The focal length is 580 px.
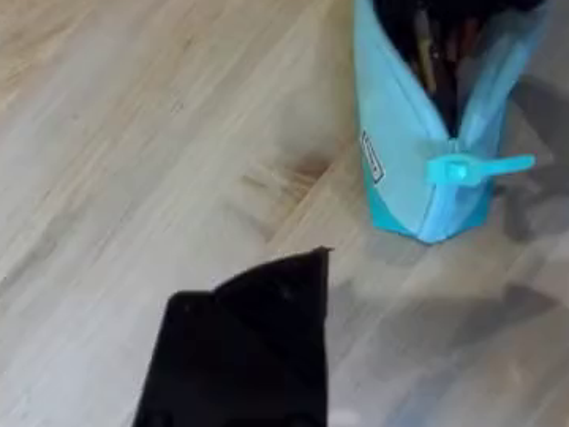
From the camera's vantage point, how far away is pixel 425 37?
354 millimetres

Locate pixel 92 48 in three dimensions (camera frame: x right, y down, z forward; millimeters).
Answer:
(-150, -129, 473)

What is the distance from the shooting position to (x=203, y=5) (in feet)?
1.518

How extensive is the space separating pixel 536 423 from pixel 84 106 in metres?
0.396

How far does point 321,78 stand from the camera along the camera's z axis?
0.430 m

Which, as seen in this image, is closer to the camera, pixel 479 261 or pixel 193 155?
pixel 479 261

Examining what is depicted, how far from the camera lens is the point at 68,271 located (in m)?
0.431

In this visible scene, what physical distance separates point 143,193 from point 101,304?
0.278 feet

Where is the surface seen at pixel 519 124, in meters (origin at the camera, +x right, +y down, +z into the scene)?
(0.165, -0.063, 0.395)

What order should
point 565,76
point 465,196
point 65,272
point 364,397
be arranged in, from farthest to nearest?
point 65,272, point 565,76, point 364,397, point 465,196

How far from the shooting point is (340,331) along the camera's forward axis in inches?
15.15

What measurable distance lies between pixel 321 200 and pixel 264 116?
0.078 m

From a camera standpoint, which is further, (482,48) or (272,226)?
(272,226)

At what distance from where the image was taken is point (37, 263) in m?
0.438

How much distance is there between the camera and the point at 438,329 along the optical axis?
374mm

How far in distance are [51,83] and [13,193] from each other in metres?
0.092

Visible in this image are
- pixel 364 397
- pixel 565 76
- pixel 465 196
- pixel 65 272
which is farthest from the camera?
pixel 65 272

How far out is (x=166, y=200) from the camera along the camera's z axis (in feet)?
1.410

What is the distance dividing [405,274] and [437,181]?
0.094 m

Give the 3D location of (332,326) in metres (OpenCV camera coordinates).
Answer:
(0.033, 0.077, 0.386)

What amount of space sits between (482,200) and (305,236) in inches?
4.83

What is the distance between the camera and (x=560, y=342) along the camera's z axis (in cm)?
35.8
